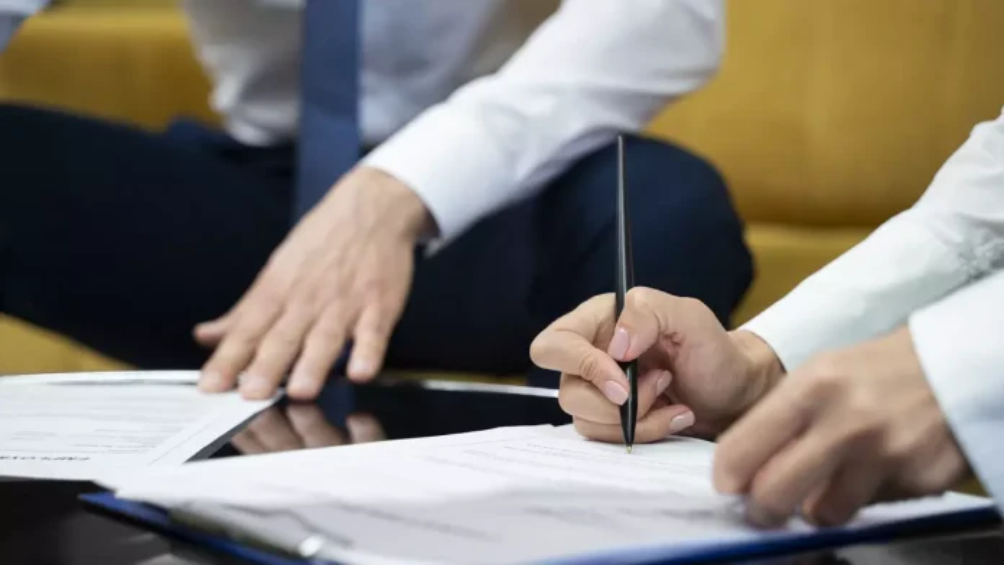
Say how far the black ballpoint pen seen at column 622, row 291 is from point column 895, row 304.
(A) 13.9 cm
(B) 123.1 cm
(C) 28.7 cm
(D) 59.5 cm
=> A
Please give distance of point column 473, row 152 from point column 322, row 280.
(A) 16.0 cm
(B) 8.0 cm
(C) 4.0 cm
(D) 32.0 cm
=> A
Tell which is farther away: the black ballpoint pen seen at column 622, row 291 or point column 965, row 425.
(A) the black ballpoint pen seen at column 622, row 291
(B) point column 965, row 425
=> A
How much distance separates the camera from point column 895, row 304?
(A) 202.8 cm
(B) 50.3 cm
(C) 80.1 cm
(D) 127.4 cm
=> C
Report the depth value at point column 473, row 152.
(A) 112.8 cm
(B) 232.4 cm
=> A
